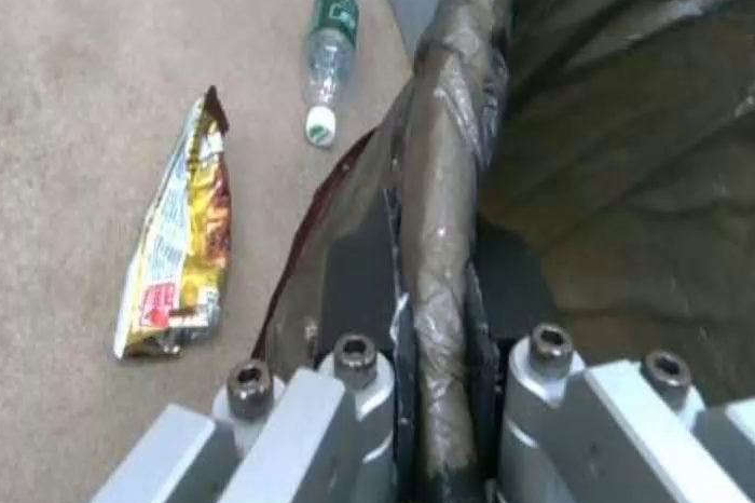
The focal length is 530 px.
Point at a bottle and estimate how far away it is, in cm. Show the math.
Position in the image: (330, 57)
Edges: (305, 60), (351, 69)
Size in the image = √((351 - 305)² + (69 - 60)²) = 47 px
True size ≈ 5.3 cm
Depth = focal length · true size / size in the image = 530 · 5.3 / 47 = 59.8 cm
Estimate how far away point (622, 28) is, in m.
0.202
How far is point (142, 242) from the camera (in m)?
0.414
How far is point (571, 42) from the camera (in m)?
0.203
